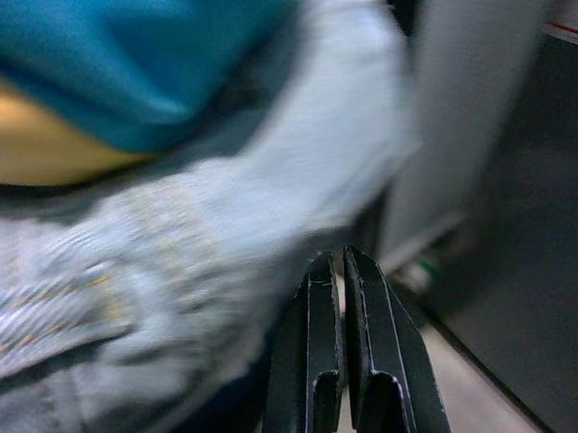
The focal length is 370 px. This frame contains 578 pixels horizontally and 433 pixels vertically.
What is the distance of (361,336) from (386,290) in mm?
17

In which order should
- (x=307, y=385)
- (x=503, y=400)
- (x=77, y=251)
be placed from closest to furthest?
(x=307, y=385) < (x=77, y=251) < (x=503, y=400)

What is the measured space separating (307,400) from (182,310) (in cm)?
4.3

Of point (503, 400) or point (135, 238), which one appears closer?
point (135, 238)

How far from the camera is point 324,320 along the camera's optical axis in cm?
8.0

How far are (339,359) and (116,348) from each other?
0.053 metres

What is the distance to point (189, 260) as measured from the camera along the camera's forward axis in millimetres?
96

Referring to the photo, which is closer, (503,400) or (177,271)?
(177,271)

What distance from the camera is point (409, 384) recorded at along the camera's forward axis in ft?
0.220

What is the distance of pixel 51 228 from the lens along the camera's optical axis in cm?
9.4

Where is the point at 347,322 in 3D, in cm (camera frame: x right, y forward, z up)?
(1.3, 8.7, -2.6)

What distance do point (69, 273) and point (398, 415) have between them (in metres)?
0.080

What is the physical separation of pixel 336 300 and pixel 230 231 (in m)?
0.035

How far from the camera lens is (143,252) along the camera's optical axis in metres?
0.095

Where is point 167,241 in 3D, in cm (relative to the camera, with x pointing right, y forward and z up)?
(-3.3, 9.7, -0.7)

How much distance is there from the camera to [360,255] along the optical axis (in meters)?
0.102

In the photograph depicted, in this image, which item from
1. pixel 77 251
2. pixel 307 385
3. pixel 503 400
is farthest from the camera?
pixel 503 400

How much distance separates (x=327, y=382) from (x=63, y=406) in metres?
0.062

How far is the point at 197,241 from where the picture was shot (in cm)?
9.9

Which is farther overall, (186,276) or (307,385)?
(186,276)

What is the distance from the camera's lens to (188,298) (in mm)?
95

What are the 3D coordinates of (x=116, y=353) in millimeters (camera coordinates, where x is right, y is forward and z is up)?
(-41, 86, -33)

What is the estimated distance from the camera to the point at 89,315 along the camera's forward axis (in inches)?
3.38
